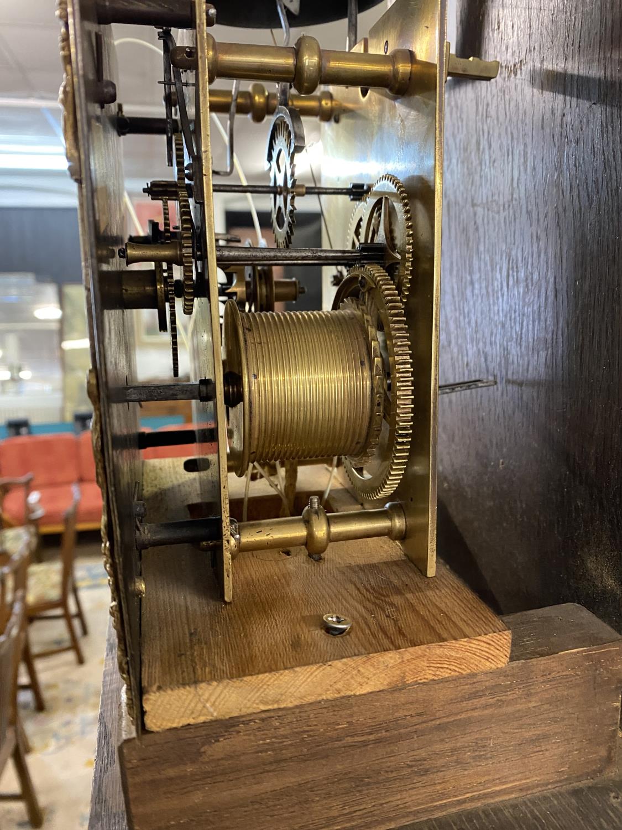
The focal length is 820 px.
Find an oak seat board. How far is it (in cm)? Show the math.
Location: (291, 628)
Opposite edges: (142, 621), (510, 633)
Size in pixels = √((510 − 142)² + (633 − 621)²) = 368 px
True size ≈ 11.3 cm
Depth = focal length × true size / size in pixels = 820 × 11.3 / 368 = 25.2 cm
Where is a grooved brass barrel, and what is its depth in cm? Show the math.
Location: (298, 383)
Opposite edges: (293, 312), (304, 458)
Size in pixels = √((304 − 293)² + (458 − 312)²) = 146 px
True size ≈ 4.9 cm
Depth = focal length × true size / size in pixels = 820 × 4.9 / 146 = 27.5 cm
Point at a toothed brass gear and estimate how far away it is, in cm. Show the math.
Location: (394, 383)
Opposite edges: (379, 266), (387, 494)
Size in pixels = √((387 − 379)² + (494 − 266)²) = 228 px
True size ≈ 7.7 cm
Depth = focal length × true size / size in pixels = 820 × 7.7 / 228 = 27.7 cm
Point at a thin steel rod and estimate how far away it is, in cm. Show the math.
Location: (298, 255)
Opposite edges: (215, 257), (385, 255)
Size in pixels = √((385 − 215)² + (257 − 255)²) = 170 px
True size ≈ 5.8 cm
Depth = focal length × true size / size in pixels = 820 × 5.8 / 170 = 28.0 cm
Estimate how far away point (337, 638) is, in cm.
24.6
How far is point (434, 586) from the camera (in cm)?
27.4
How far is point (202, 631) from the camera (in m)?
0.25
